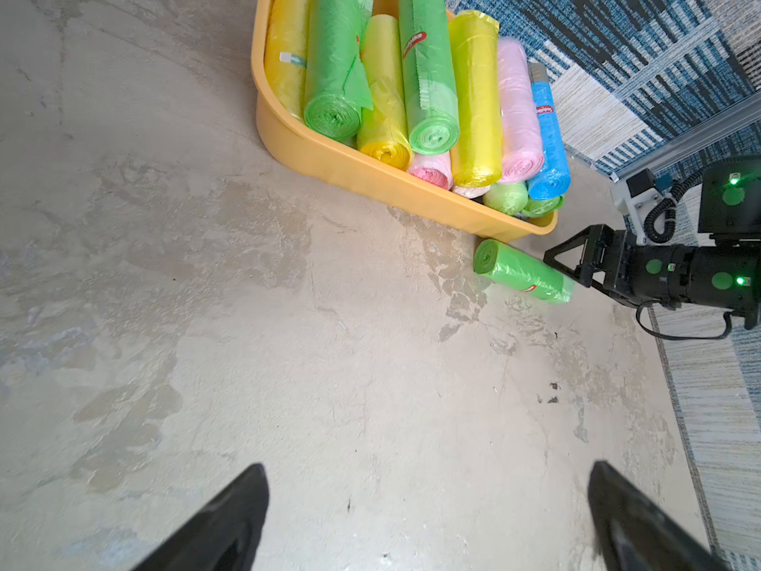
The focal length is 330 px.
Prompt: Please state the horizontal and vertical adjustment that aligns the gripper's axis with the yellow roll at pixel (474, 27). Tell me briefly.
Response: The gripper should go 0.040 meters right and 0.149 meters up.

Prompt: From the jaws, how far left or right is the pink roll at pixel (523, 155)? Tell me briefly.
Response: It comes to 0.087 meters right.

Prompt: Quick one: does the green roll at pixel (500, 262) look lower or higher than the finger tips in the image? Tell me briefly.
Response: In the image, the green roll at pixel (500, 262) appears higher than the finger tips.

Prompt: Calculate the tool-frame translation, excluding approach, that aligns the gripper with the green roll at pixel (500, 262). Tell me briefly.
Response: Go 0.079 meters right and 0.057 meters down.

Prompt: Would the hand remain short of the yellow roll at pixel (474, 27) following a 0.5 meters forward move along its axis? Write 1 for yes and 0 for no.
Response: 0

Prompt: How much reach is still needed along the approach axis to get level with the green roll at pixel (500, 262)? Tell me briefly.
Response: 0.283 meters forward.

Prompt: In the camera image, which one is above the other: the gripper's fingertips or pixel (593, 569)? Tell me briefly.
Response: In the camera image, the gripper's fingertips are above pixel (593, 569).

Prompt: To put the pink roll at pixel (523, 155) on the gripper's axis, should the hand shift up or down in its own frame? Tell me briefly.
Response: Go up.

